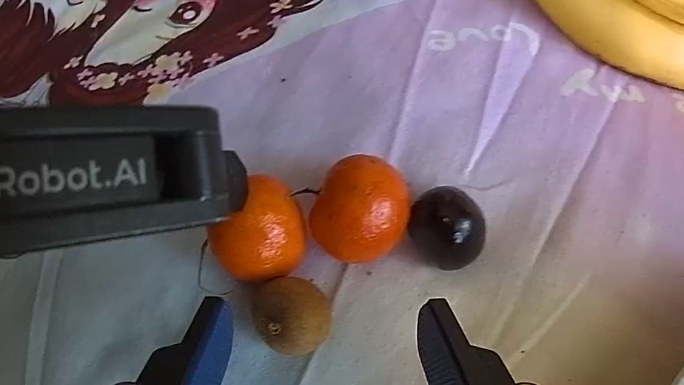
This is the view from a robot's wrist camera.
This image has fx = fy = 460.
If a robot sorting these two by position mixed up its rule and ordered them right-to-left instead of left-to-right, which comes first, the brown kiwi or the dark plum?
the dark plum
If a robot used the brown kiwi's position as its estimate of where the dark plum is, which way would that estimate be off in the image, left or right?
left
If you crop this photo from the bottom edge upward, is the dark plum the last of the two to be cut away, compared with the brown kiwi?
yes
